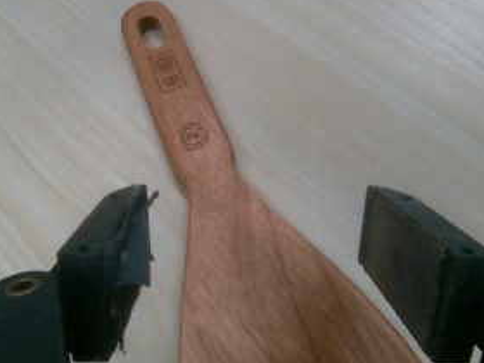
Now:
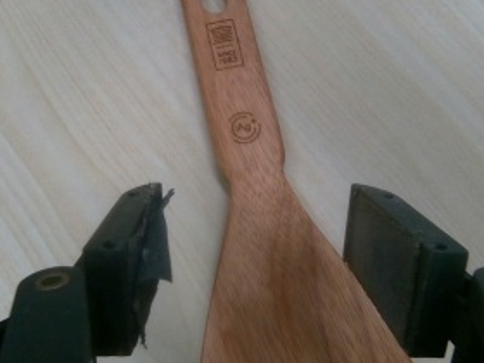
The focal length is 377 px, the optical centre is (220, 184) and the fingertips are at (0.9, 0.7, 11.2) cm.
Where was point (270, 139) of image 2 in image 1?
[218, 141]
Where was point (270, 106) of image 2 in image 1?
[214, 114]
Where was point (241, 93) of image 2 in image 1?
[187, 107]
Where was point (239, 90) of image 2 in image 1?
[184, 106]
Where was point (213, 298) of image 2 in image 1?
[184, 296]
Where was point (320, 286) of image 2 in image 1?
[288, 267]
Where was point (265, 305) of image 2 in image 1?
[236, 294]
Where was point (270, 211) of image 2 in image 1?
[227, 205]
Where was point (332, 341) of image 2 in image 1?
[309, 319]
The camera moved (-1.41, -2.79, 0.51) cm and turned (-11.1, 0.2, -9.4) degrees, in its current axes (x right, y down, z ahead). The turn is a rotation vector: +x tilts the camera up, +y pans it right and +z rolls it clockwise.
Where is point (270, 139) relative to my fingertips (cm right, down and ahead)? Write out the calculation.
Same point in image 1: (218, 141)
Lens distortion: small
Corrected for the turn = (218, 141) rotated by (11.1, -0.2, 9.4) degrees = (230, 65)
Shift in y = 65 - 139 = -74 px
Pixels from centre = 65 - 184 = -119 px
Depth = (focal length · move down - pixels from centre · move ahead) / shift = (377 · (-2.79) - (-119) · 0.51) / (-74) = (-1051.83 - (-60.69)) / (-74) = -991.14 / (-74) = 13.4 cm
Right of the camera = (x - centre x) · depth / focal length = (270 - 220) · 13.4 / 377 = 1.8 cm
Down from the camera = (y - centre y) · depth / focal length = (139 - 184) · 13.4 / 377 = -1.6 cm
Offset = (right, down, depth) - fingertips = (1.8, -1.6, 13.4) - (0.9, 0.7, 11.2) = (0.9, -2.3, 2.2) cm
Between the fingers? no
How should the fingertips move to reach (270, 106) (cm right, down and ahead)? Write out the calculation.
Same point in image 1: (214, 114)
Lens distortion: small
Corrected for the turn = (214, 114) rotated by (11.1, -0.2, 9.4) degrees = (231, 35)
Shift in y = 35 - 106 = -71 px
Pixels from centre = 35 - 184 = -149 px
Depth = (focal length · move down - pixels from centre · move ahead) / shift = (377 · (-2.79) - (-149) · 0.51) / (-71) = (-1051.83 - (-75.99)) / (-71) = -975.84 / (-71) = 13.7 cm
Right of the camera = (x - centre x) · depth / focal length = (270 - 220) · 13.7 / 377 = 1.8 cm
Down from the camera = (y - centre y) · depth / focal length = (106 - 184) · 13.7 / 377 = -2.8 cm
Offset = (right, down, depth) - fingertips = (1.8, -2.8, 13.7) - (0.9, 0.7, 11.2) = (0.9, -3.5, 2.5) cm
Between the fingers? no
